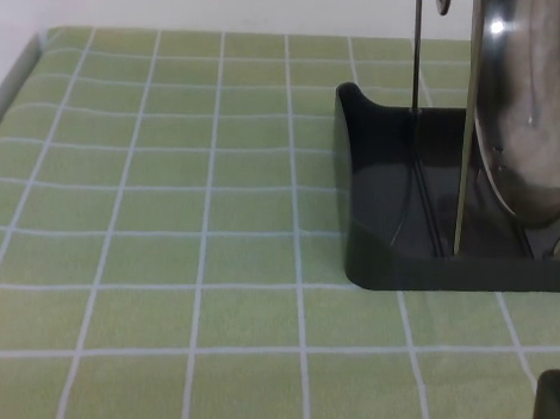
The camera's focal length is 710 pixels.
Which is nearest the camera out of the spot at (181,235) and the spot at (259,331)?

the spot at (259,331)

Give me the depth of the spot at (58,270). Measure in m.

roughly 0.371 m

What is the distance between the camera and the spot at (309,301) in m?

roughly 0.352 m

